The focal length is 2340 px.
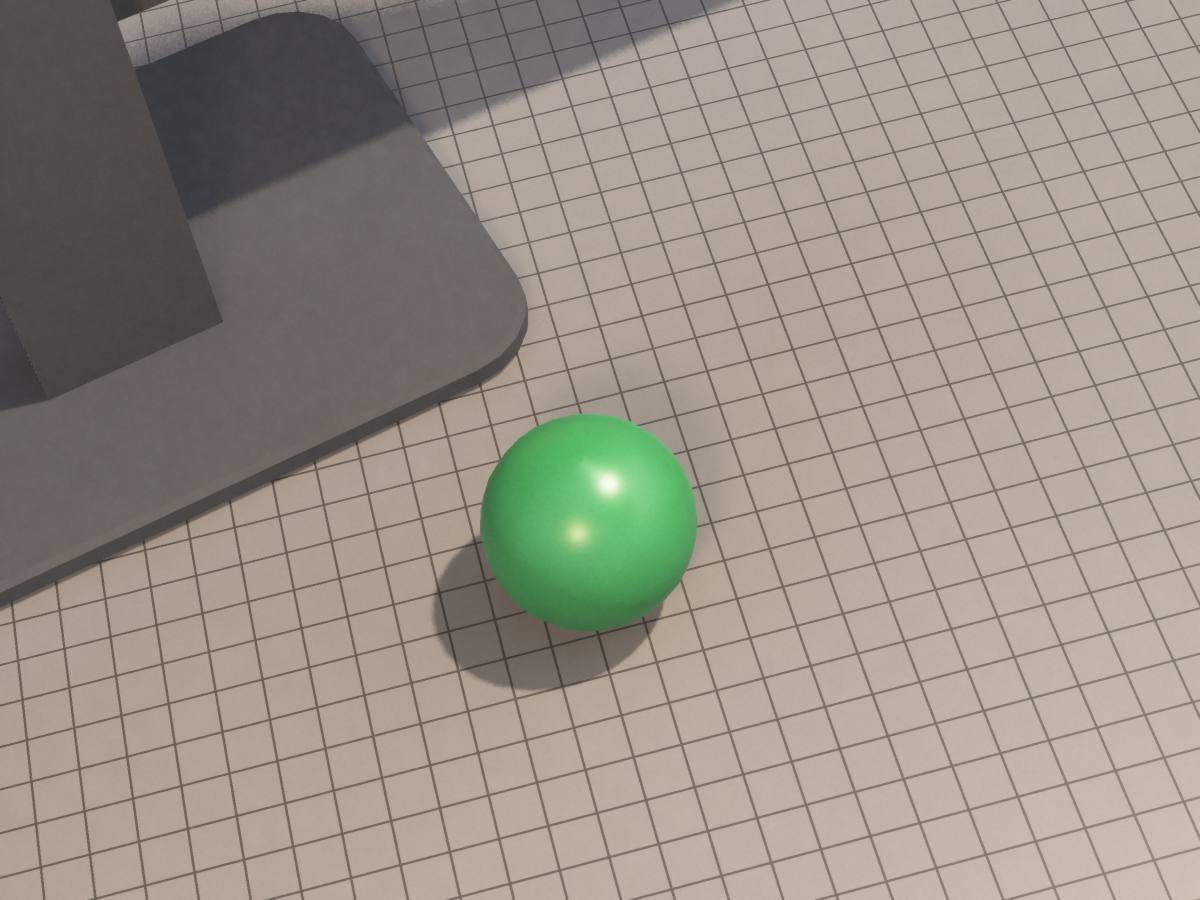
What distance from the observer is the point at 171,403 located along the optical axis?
0.671m

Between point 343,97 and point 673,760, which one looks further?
point 343,97

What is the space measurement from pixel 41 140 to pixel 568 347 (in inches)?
6.44

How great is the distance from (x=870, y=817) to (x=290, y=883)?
147mm

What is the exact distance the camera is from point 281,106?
737 mm

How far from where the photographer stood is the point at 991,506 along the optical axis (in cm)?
63.6

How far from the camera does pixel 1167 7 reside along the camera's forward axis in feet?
2.430

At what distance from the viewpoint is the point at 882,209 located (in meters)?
0.702

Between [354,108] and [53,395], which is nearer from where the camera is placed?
[53,395]

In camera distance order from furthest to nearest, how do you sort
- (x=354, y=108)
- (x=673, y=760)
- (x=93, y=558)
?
(x=354, y=108) → (x=93, y=558) → (x=673, y=760)

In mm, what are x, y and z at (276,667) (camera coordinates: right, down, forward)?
(-87, 58, 627)

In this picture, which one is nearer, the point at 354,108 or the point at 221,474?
the point at 221,474

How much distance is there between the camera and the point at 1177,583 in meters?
0.616

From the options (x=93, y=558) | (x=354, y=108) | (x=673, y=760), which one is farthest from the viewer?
(x=354, y=108)

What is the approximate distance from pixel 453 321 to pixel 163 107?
13.5 centimetres

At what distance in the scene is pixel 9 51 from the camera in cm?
58.0

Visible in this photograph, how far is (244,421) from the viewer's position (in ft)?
2.179

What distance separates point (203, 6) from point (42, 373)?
174 mm

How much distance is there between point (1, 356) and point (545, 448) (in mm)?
189

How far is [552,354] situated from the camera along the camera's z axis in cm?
68.1

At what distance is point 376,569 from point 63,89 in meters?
0.153

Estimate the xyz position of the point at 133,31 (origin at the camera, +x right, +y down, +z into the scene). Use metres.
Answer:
(-0.155, -0.139, 0.778)

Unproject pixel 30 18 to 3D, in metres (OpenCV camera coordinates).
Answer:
(-0.140, -0.106, 0.576)
